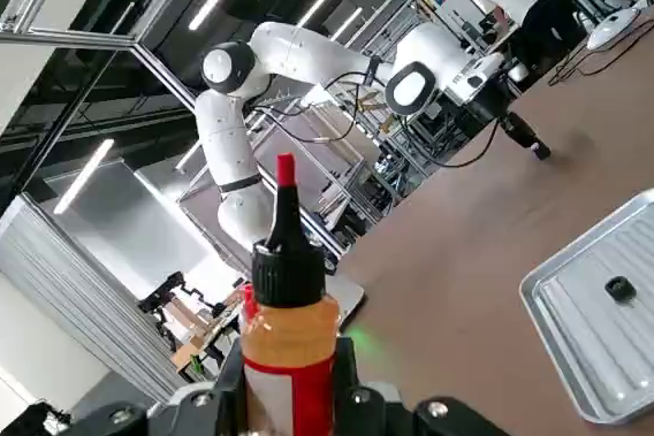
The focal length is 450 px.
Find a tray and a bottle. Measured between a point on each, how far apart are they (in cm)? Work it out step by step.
Tray: at (616, 352), depth ~ 37.8 cm
Bottle: at (289, 341), depth ~ 12.1 cm
Gap in the image plane ~ 27.7 cm
Depth gap = 37.8 - 12.1 = 25.7 cm
Straight-line distance = sqrt(gap in the image plane**2 + depth gap**2) = sqrt(27.7**2 + 25.7**2) = 37.8 cm
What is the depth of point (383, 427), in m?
0.10
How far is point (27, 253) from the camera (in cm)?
362.9
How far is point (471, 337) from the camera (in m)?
0.58
